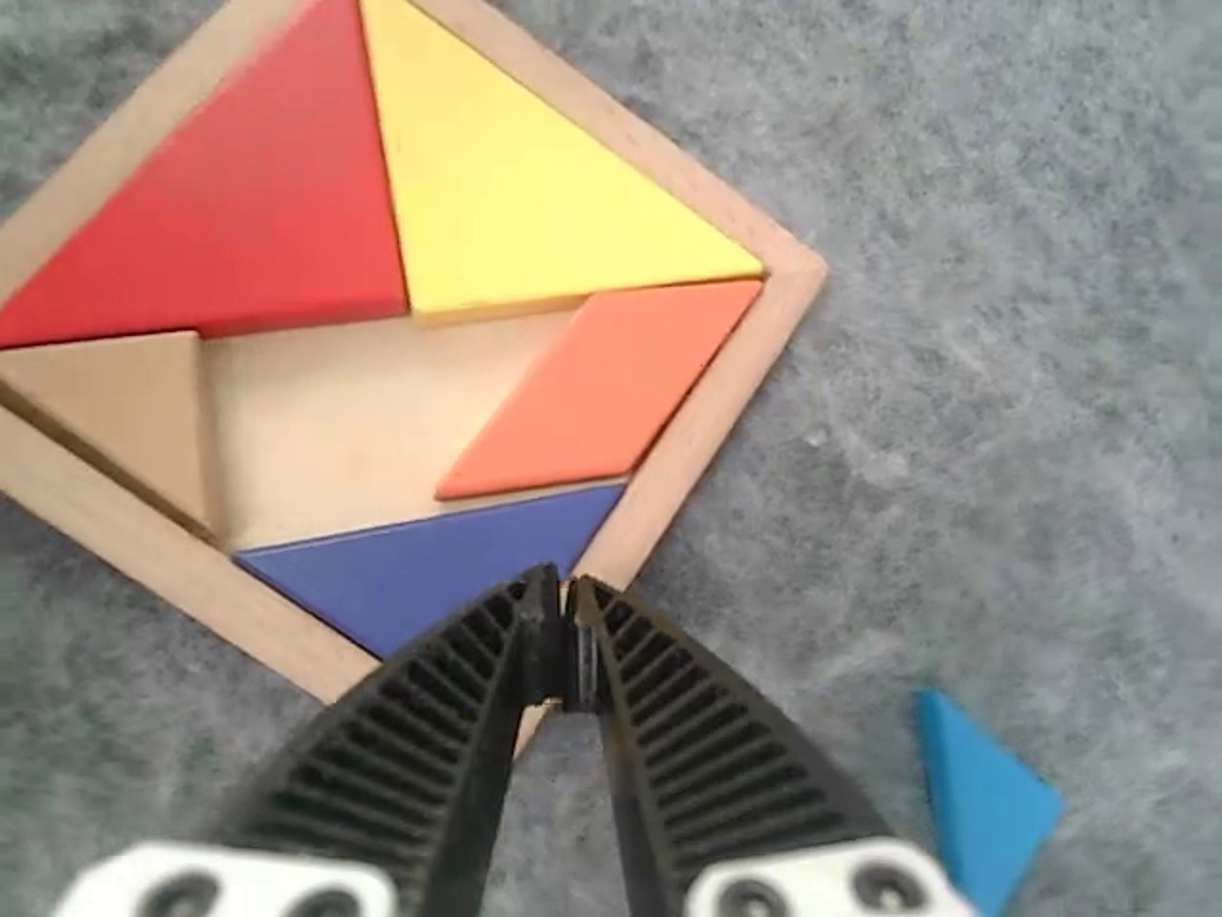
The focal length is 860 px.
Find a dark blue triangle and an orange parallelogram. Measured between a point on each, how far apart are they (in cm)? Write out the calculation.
Dark blue triangle: at (430, 562), depth ~ 15.0 cm
Orange parallelogram: at (600, 383), depth ~ 16.1 cm
Offset in the image plane ~ 4.4 cm
Depth offset = 16.1 - 15.0 = 1.1 cm
Straight-line distance = sqrt(offset in the image plane**2 + depth offset**2) = sqrt(4.4**2 + 1.1**2) = 4.5 cm
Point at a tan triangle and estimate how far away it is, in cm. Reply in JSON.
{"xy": [125, 411], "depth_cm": 14.2}
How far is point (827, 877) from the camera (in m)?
0.074
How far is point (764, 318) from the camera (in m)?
0.171
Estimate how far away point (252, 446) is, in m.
0.152
